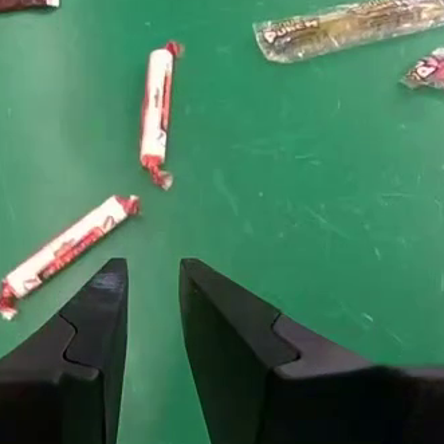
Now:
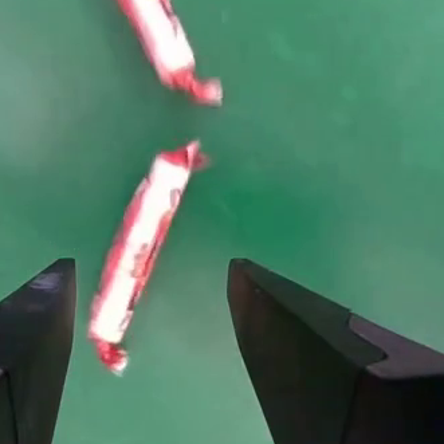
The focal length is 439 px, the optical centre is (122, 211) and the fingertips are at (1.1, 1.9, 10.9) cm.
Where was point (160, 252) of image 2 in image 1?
[83, 251]
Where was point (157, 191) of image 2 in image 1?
[101, 211]
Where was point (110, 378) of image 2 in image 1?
out of view
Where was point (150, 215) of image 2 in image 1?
[86, 224]
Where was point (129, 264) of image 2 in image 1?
[56, 246]
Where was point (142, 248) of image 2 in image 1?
[70, 240]
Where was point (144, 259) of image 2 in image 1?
[68, 247]
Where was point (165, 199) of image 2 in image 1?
[101, 219]
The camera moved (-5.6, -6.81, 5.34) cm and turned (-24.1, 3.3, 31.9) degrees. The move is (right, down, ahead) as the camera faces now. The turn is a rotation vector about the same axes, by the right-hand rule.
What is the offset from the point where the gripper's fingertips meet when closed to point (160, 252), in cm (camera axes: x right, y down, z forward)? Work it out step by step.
Same point in image 1: (83, 251)
Lens distortion: small
Without the rotation = (83, 251) rotated by (24.1, -3.3, -31.9) degrees = (32, 94)
Disparity in y = 94 − 252 = -158 px
Pixels from centre = 94 − 211 = -117 px
Depth = (focal length × move down − pixels from centre × move ahead) ÷ disparity = (439 × (-6.81) − (-117) × 5.34) ÷ (-158) = (-2989.59 − (-624.78)) ÷ (-158) = -2364.81 ÷ (-158) = 15.0 cm
Right of the camera = (x − centre x) × depth ÷ focal length = (160 − 122) × 15.0 ÷ 439 = 1.3 cm
Down from the camera = (y − centre y) × depth ÷ focal length = (252 − 211) × 15.0 ÷ 439 = 1.4 cm
From the fingertips = (right, down, depth) − fingertips = (1.3, 1.4, 15.0) − (1.1, 1.9, 10.9) = (0.2, -0.5, 4.1) cm
Would closing now pinch that exact spot? no
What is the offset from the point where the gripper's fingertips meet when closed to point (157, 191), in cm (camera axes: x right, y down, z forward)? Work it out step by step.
Same point in image 1: (101, 211)
Lens distortion: small
Without the rotation = (101, 211) rotated by (24.1, -3.3, -31.9) degrees = (23, 45)
Disparity in y = 45 − 191 = -146 px
Pixels from centre = 45 − 211 = -166 px
Depth = (focal length × move down − pixels from centre × move ahead) ÷ disparity = (439 × (-6.81) − (-166) × 5.34) ÷ (-146) = (-2989.59 − (-886.44)) ÷ (-146) = -2103.15 ÷ (-146) = 14.4 cm
Right of the camera = (x − centre x) × depth ÷ focal length = (157 − 122) × 14.4 ÷ 439 = 1.1 cm
Down from the camera = (y − centre y) × depth ÷ focal length = (191 − 211) × 14.4 ÷ 439 = -0.7 cm
From the fingertips = (right, down, depth) − fingertips = (1.1, -0.7, 14.4) − (1.1, 1.9, 10.9) = (0.0, -2.6, 3.5) cm
Would closing now pinch that exact spot? no
